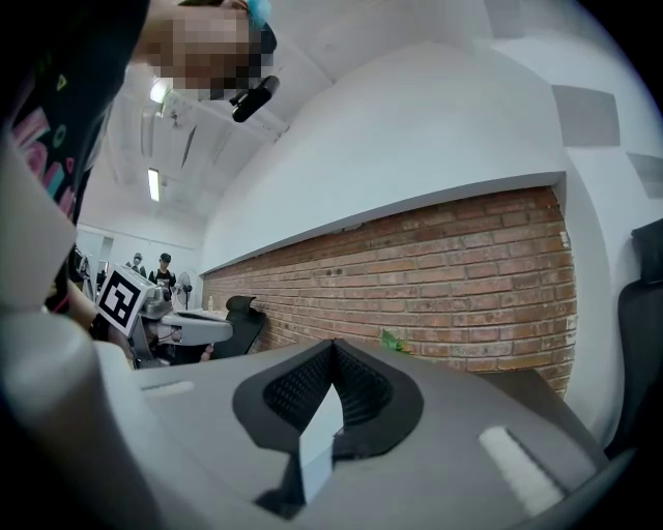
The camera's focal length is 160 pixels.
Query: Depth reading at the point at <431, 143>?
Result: About 47.3 cm
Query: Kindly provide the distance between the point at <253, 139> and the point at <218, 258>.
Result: About 174.7 cm
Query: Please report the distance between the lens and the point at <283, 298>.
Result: About 108.5 cm
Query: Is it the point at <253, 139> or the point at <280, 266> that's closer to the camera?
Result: The point at <280, 266>
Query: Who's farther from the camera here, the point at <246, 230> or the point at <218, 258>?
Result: The point at <218, 258>
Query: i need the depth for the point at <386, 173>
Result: About 58.2 cm
